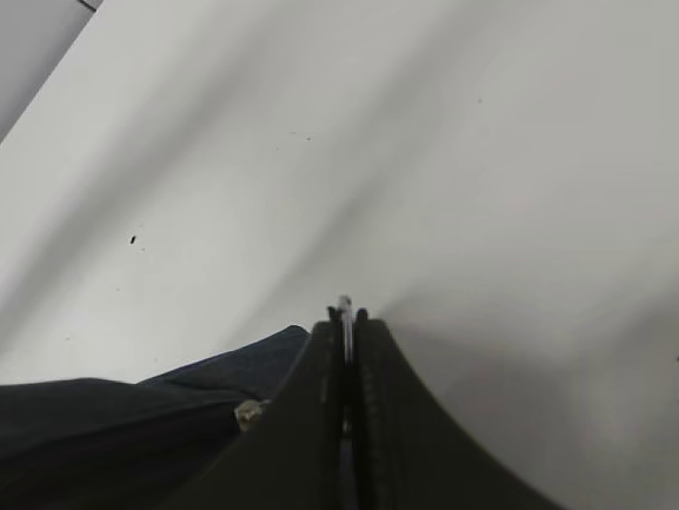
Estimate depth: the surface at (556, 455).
8.4 inches

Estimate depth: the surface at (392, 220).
11.5 inches

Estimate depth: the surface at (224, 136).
16.0 inches

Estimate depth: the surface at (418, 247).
11.0 inches

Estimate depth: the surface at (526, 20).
11.1 inches

